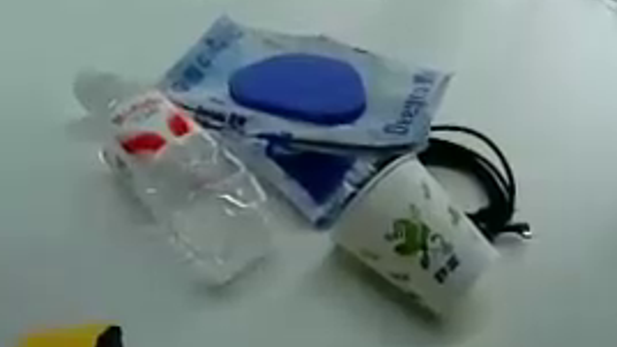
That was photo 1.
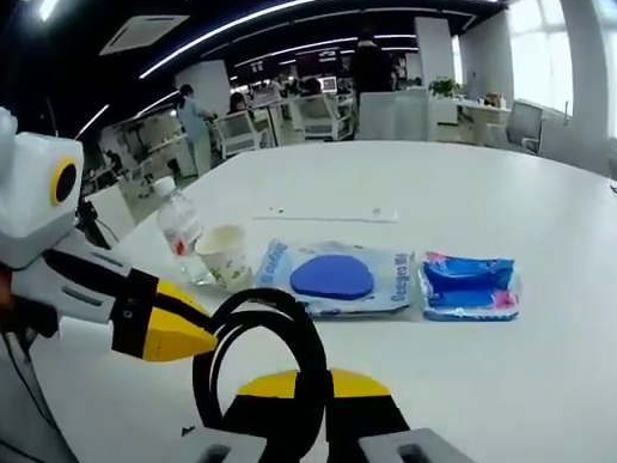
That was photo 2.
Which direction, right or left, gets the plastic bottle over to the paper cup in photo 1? right
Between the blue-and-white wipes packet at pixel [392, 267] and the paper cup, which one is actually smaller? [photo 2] the paper cup
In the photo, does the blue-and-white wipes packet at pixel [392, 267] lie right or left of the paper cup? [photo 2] right
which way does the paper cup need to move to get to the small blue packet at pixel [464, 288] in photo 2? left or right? right
